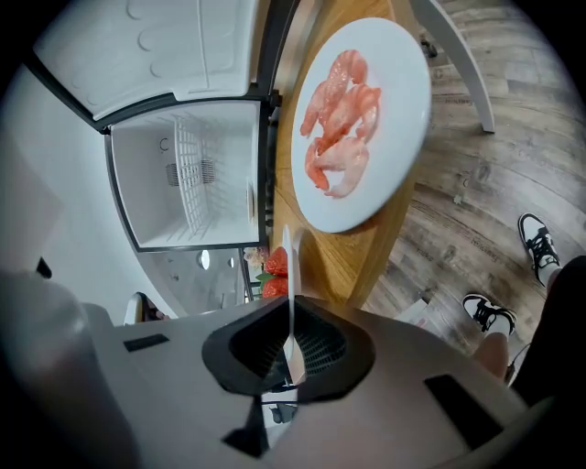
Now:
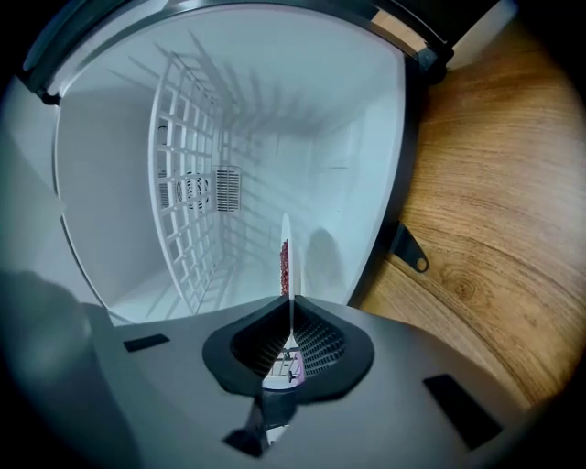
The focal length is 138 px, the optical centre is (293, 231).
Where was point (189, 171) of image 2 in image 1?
[185, 164]
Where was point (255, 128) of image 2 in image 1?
[218, 135]
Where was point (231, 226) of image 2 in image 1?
[211, 191]
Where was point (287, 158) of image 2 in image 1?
[237, 150]
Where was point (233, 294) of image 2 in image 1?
[214, 225]
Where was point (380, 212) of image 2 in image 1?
[255, 167]
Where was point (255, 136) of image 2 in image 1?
[218, 139]
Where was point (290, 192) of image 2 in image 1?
[241, 168]
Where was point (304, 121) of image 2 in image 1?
[243, 128]
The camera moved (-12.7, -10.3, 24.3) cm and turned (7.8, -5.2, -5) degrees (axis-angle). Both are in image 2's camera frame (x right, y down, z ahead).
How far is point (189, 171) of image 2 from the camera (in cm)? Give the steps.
Match in image 1: (185, 164)
Lens distortion: too large to triangulate
Depth by eye ≈ 23.7 cm
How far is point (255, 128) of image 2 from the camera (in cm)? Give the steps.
Match in image 1: (218, 135)
Lens distortion: too large to triangulate
Depth by eye ≈ 23.4 cm
